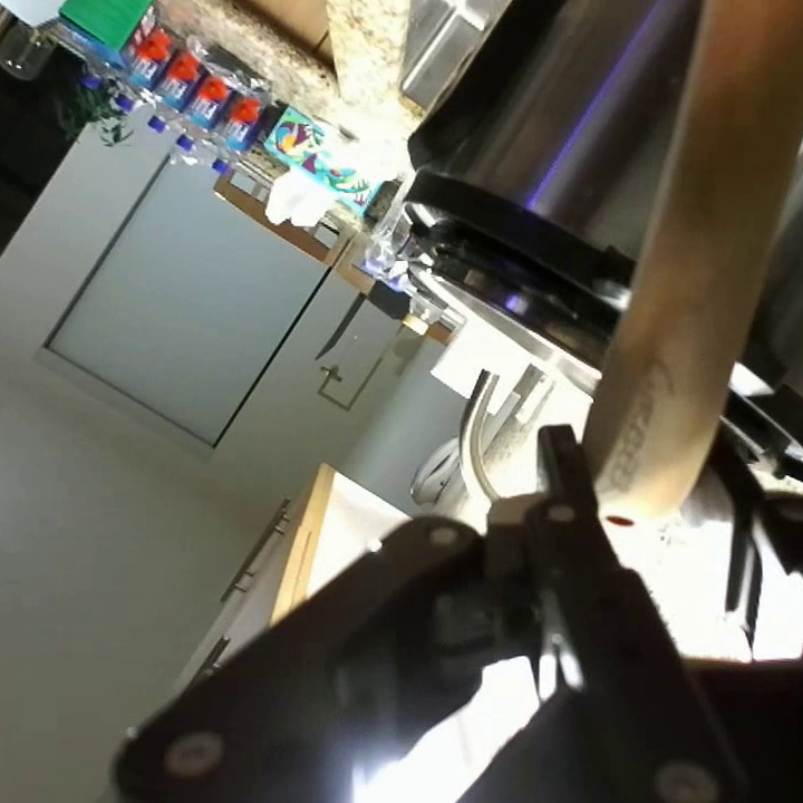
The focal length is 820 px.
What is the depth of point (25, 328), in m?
4.913
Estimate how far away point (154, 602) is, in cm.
483.2
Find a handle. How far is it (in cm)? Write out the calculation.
Position in the image: (708, 255)
Edges: (645, 234), (766, 274)
Apparent size = √((766 - 645)² + (274 - 234)²) = 127 px
True size ≈ 2.2 cm
Depth = focal length × true size / apparent size = 820 × 2.2 / 127 = 14.2 cm
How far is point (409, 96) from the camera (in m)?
1.059
